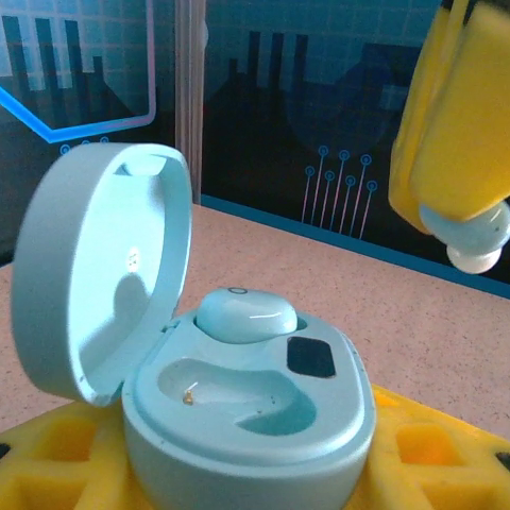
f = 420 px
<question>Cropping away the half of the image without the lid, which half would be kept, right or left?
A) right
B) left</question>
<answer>B</answer>
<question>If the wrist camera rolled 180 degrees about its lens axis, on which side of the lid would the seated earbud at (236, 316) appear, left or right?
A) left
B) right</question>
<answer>A</answer>
